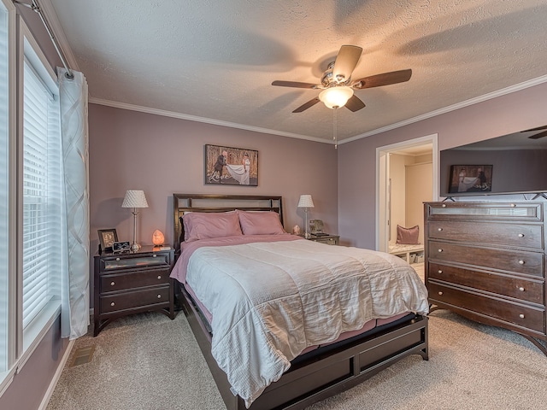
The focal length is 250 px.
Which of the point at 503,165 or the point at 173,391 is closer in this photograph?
the point at 173,391

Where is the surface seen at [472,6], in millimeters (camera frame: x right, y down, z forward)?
(1304, -1304, 1655)

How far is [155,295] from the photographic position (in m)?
2.89

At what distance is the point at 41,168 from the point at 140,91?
1460 mm

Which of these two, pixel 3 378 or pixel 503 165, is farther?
pixel 503 165

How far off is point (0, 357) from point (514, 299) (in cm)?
367

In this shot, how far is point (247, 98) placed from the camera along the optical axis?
3.05 metres

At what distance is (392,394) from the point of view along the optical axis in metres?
1.76

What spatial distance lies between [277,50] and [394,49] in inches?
38.4

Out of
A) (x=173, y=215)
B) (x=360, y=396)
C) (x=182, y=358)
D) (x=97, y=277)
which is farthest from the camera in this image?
(x=173, y=215)

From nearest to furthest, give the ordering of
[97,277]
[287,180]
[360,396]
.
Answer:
[360,396] → [97,277] → [287,180]

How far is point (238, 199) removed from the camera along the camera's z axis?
13.1 feet

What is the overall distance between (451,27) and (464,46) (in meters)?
0.33

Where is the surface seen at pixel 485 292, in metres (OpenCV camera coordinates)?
(2.13, 0.88, 2.53)

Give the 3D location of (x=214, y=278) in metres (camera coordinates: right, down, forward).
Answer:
(-0.43, 0.53, 1.82)

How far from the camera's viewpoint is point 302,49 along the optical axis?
210 centimetres

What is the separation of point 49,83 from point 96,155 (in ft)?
4.58

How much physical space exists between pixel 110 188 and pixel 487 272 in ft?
14.3

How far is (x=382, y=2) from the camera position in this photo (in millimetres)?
1643

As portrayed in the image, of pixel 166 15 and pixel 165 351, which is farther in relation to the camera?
pixel 165 351

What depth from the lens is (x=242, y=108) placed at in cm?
337

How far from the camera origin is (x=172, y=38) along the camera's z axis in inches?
77.7

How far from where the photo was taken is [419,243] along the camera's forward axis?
549 cm
